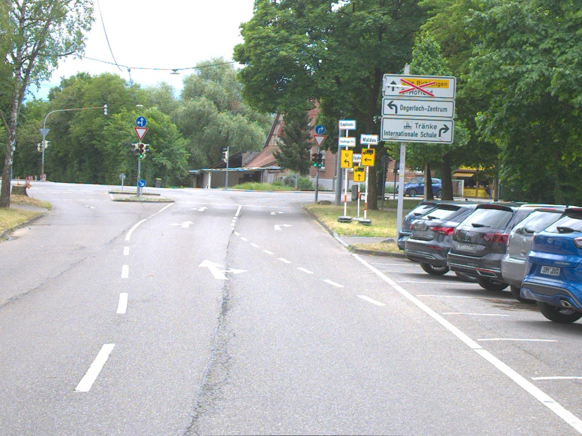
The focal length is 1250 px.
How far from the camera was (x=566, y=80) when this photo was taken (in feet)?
84.9

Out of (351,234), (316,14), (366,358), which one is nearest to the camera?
(366,358)

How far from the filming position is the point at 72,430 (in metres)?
8.14

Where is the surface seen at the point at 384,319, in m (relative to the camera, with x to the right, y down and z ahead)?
(1.11, 1.20, 14.83)

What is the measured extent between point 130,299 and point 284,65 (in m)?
37.9

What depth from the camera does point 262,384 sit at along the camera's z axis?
10009 millimetres

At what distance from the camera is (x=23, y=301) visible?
57.2 ft

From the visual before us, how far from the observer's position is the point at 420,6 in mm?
60003

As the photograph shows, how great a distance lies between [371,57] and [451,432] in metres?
47.8

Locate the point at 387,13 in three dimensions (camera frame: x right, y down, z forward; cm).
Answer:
(419, -875, 5375)

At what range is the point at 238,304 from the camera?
1687cm

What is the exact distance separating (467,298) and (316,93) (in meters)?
38.1

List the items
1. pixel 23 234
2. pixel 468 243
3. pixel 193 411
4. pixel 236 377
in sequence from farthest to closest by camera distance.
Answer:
pixel 23 234 → pixel 468 243 → pixel 236 377 → pixel 193 411

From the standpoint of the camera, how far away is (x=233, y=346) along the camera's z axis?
12.4 metres

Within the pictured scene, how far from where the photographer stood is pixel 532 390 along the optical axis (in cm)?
969

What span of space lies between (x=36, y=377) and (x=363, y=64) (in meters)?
45.4

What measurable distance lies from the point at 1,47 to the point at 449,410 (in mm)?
34768

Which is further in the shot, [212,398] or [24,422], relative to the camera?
[212,398]

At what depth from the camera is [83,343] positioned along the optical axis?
1278cm

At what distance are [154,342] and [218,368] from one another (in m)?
2.24

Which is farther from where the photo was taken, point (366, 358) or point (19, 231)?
point (19, 231)

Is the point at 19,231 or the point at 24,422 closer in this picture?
the point at 24,422

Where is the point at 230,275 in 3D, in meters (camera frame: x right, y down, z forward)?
(-1.06, 1.01, 22.00)
